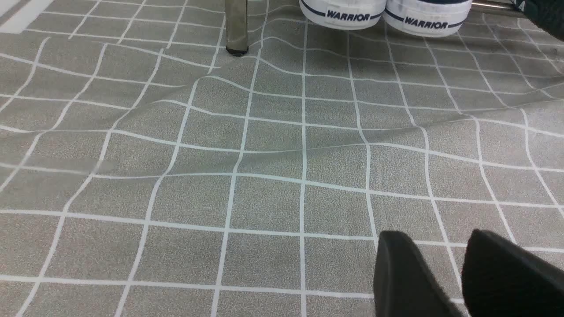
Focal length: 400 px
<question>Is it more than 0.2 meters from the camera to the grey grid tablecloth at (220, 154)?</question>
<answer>Yes.</answer>
